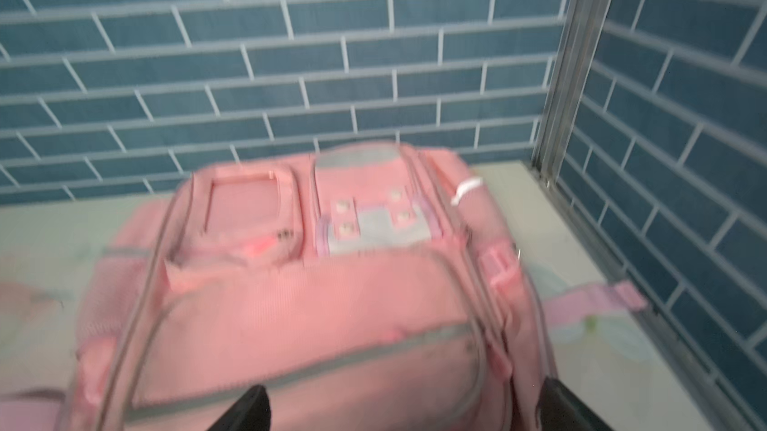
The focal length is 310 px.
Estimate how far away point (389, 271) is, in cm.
24.8
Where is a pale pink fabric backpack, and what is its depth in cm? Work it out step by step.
Pixel: (330, 279)
Opposite edges: (82, 312), (540, 312)
Size in the image = 540 − 82 = 458 px
Actual size ≈ 35.2 cm
Depth = focal length × actual size ÷ size in the image = 310 × 35.2 ÷ 458 = 23.8 cm
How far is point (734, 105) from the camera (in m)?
0.249
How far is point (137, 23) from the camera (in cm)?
36.6
